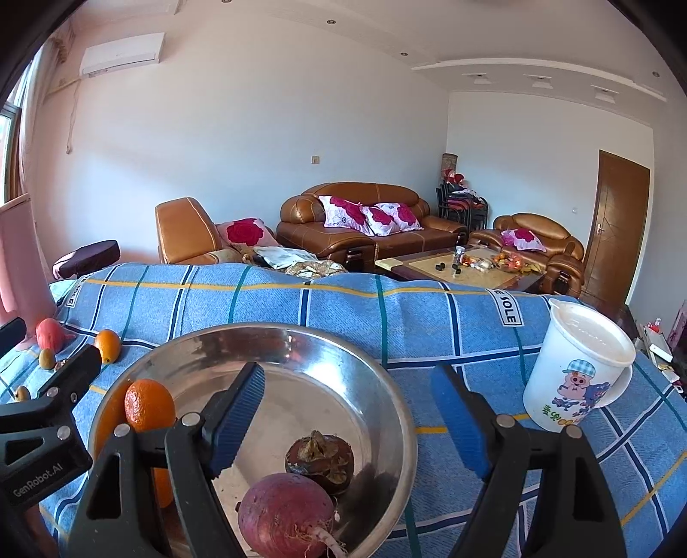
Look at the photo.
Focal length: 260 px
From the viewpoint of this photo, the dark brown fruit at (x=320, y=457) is 5 inches away.
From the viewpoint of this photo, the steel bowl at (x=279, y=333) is 9 inches away.
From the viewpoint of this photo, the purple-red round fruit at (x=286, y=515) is 3 inches away.
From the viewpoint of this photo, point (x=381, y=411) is 7 inches away.
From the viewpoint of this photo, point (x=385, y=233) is 96 inches away.
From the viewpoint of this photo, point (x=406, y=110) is 119 inches away.
